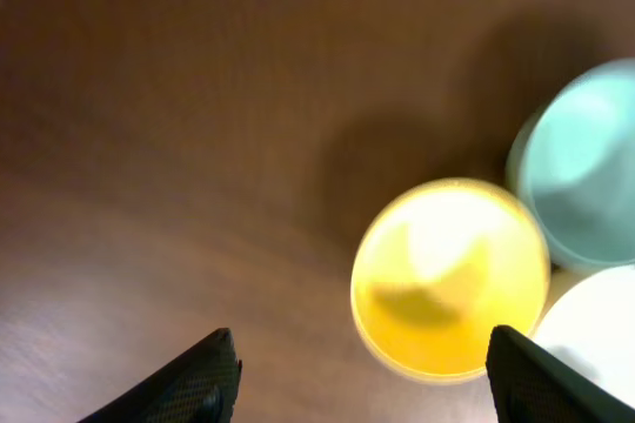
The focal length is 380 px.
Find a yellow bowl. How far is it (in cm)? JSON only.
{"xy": [450, 269], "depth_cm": 27.8}
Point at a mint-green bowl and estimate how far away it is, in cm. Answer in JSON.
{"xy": [613, 162], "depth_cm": 27.7}
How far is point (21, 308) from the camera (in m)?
0.255
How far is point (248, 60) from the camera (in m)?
0.251
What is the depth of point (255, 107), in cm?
25.5
